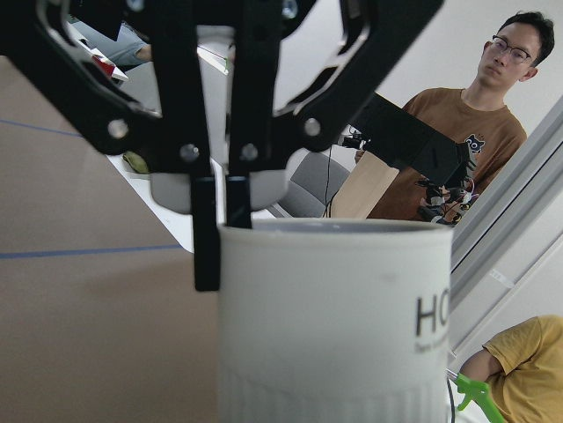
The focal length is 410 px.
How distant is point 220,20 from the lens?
10.9cm

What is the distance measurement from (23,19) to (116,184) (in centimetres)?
80.1

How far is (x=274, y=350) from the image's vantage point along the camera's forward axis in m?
0.112

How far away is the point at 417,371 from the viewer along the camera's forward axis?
11.8 cm

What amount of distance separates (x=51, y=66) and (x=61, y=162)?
2.613ft

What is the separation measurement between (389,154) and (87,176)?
0.794 m

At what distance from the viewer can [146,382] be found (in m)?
0.485

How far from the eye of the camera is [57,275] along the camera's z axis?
1.811 feet

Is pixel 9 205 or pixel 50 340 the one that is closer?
pixel 50 340

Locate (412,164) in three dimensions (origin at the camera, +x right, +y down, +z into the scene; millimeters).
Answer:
(363, -128, 1139)

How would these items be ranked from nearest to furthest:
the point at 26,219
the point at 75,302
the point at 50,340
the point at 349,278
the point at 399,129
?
the point at 349,278 < the point at 50,340 < the point at 75,302 < the point at 26,219 < the point at 399,129

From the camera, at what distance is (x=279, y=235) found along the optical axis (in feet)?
0.369

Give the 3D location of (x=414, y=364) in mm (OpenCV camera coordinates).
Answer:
(38, 44, 117)

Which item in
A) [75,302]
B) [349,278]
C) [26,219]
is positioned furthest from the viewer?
[26,219]

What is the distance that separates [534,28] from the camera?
1.480 m

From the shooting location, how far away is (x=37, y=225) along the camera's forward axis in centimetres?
61.6

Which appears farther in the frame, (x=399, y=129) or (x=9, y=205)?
(x=399, y=129)

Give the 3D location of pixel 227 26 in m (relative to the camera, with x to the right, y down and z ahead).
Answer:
(-0.015, -0.050, 0.111)

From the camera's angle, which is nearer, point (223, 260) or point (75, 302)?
point (223, 260)

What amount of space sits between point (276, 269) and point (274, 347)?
0.022 meters

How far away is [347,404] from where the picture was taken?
0.358 ft

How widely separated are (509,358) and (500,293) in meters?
1.024

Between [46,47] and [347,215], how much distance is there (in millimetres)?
1180
